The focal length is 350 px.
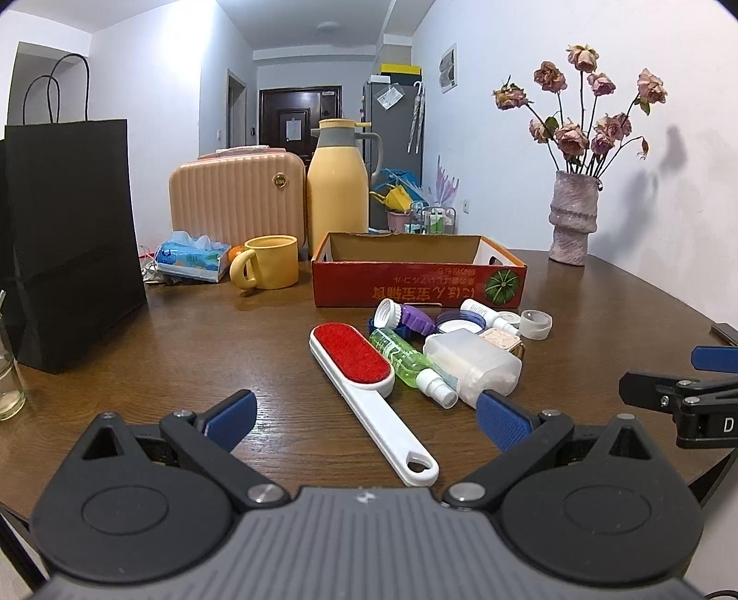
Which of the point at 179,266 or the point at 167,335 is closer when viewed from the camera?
the point at 167,335

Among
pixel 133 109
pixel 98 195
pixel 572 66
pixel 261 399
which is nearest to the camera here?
pixel 261 399

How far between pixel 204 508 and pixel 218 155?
2.677ft

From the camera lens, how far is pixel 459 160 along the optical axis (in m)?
2.13

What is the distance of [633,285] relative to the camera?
67.1 cm

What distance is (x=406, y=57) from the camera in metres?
3.13

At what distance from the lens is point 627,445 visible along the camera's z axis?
0.237ft

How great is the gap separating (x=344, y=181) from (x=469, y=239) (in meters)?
0.29

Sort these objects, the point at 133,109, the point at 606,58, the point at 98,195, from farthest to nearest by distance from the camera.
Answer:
the point at 133,109 > the point at 606,58 > the point at 98,195

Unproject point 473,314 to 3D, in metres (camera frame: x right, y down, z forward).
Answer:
(0.142, 0.008, 0.446)

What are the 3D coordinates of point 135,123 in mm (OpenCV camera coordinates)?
(-2050, -1629, 2203)

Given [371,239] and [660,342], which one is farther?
[371,239]

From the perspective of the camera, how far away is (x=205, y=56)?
2147 millimetres

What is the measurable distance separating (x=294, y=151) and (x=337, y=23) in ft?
6.46

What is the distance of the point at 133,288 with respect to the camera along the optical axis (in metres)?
0.49

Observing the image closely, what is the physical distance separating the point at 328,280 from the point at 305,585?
1.531 ft

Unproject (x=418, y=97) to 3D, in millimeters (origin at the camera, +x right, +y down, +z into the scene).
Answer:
(477, -1997, 2808)

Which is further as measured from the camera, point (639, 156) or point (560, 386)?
point (639, 156)

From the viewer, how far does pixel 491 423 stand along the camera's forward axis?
4.82 inches

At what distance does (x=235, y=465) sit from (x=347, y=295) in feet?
1.44

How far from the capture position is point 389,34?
9.821 feet

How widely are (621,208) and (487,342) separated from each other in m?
0.83

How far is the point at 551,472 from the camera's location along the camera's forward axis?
0.06 meters
